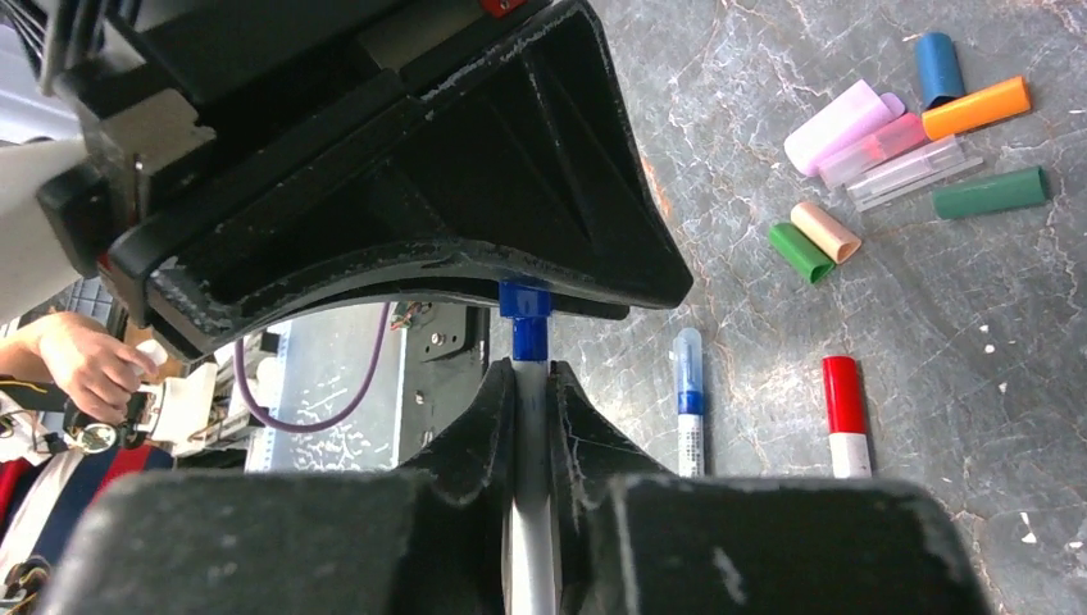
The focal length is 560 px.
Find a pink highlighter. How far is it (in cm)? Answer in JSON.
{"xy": [862, 109], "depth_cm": 22.4}
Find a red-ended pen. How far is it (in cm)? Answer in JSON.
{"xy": [850, 461], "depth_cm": 20.6}
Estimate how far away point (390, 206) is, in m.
0.10
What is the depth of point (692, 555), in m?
0.03
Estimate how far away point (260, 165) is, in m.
0.09
